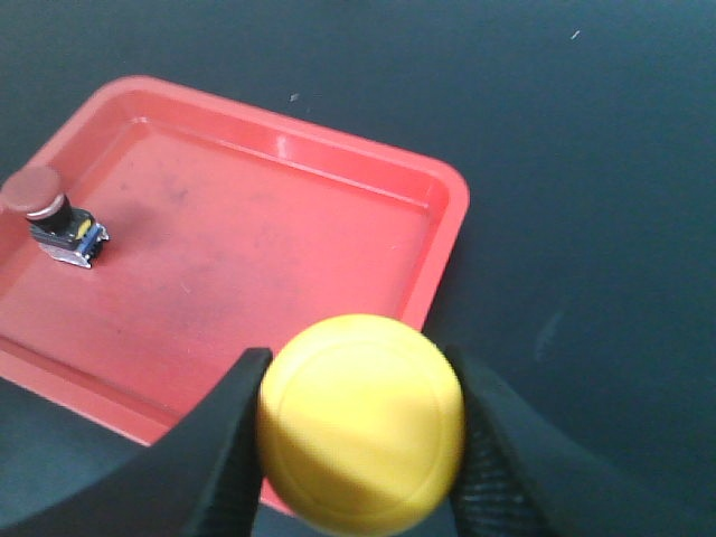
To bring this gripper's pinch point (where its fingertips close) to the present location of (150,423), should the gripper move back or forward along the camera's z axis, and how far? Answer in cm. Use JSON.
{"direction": "forward", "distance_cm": 20.6}

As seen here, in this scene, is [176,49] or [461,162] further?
[176,49]

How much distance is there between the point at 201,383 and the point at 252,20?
396 mm

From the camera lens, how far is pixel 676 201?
440 mm

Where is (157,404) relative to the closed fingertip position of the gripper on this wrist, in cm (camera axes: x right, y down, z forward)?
(-12.8, 6.9, 23.9)

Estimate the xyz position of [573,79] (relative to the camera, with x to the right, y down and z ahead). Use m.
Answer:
(0.203, -0.161, 0.519)

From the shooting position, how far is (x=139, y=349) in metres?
0.380

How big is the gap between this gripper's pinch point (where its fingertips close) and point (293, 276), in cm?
29.3

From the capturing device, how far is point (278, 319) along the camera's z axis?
1.282 feet

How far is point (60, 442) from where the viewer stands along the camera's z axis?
0.352 m

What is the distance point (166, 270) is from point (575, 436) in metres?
0.305

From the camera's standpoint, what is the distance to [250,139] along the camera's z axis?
0.469 m

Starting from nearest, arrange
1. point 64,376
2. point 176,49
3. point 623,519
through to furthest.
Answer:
1. point 623,519
2. point 64,376
3. point 176,49

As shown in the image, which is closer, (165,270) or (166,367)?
(166,367)

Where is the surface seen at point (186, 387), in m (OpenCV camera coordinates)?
(-0.112, 0.090, 0.365)

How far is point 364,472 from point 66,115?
1.728ft

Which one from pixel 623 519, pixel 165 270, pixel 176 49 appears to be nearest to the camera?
pixel 623 519

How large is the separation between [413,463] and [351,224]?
1.189ft

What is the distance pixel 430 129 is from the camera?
0.490 m

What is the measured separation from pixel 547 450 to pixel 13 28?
2.282 feet

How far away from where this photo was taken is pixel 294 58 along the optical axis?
549 mm

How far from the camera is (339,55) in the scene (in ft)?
1.802

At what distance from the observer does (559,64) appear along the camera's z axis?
53.2cm

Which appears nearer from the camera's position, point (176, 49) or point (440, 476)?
point (440, 476)

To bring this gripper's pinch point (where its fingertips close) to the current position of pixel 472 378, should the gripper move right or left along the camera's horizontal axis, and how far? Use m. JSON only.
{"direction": "right", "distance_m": 0.021}

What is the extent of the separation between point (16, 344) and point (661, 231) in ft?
1.567

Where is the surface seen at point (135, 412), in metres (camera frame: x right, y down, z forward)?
(-0.131, 0.096, 0.331)
